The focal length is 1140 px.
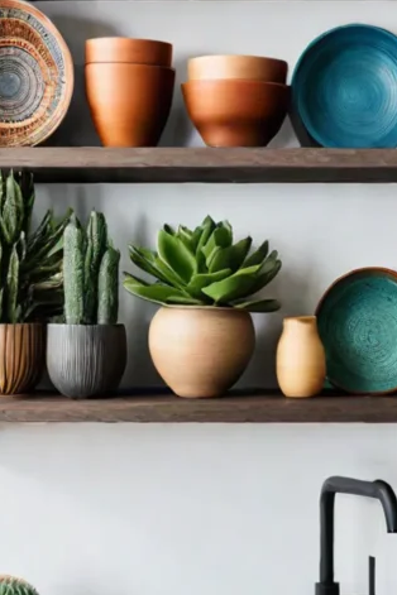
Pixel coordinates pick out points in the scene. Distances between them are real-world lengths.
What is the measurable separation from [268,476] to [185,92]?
2.34 feet

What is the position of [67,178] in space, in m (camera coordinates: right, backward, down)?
(-0.23, -2.06, -0.21)

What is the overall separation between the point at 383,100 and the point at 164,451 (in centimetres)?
76

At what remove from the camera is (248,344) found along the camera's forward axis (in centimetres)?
191

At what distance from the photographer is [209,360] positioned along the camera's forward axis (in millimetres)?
1873

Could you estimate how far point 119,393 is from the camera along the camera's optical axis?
2001 mm

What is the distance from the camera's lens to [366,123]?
2.03 meters

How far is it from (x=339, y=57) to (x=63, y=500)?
3.14 ft

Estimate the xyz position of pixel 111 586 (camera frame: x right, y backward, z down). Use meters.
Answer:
(-0.16, -2.12, 0.53)

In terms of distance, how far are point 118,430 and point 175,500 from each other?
167 mm

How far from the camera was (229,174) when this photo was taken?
77.7 inches

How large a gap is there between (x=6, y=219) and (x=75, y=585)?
69 centimetres

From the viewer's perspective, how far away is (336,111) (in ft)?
6.67

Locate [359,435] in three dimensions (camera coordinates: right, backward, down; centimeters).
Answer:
(30, -208, 25)

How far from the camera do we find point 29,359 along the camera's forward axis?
1937 millimetres

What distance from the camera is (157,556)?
212cm

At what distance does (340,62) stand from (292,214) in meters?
0.29

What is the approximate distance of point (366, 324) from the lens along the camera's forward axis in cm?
203
